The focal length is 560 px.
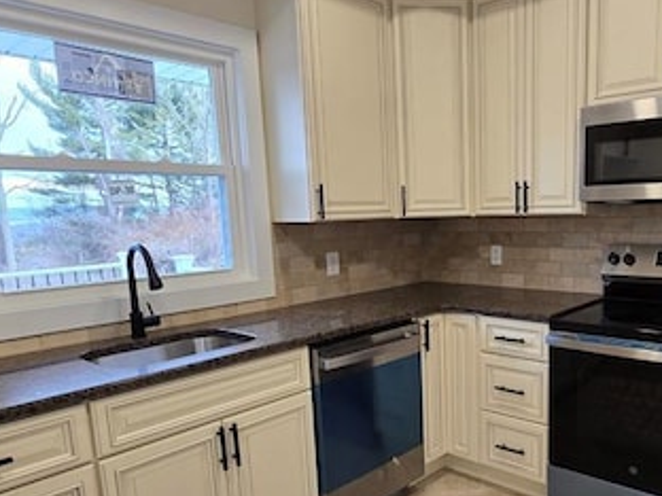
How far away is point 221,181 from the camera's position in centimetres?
275

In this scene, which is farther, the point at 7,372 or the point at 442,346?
the point at 442,346

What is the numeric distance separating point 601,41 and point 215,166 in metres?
1.77

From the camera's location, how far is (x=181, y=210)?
264cm

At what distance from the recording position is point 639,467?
195 centimetres

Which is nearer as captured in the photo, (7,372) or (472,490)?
(7,372)

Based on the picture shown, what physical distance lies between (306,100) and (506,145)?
3.19ft

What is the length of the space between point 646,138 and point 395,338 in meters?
1.34

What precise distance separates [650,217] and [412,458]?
161 cm

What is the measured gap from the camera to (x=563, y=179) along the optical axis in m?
2.50

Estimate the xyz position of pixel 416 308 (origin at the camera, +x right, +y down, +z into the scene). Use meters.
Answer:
(0.42, 0.29, 2.60)

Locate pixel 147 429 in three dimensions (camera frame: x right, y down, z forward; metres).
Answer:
(-0.54, 0.57, 1.83)

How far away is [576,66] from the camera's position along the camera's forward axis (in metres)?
2.41

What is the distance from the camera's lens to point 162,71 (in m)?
2.60

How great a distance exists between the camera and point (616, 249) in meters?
2.52

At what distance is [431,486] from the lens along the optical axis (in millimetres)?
2714

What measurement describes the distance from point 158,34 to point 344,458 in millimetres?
1873

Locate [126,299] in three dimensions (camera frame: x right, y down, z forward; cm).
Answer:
(-76, 22, 240)

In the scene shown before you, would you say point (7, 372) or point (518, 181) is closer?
point (7, 372)

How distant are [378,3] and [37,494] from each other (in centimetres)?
238

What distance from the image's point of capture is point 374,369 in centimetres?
239
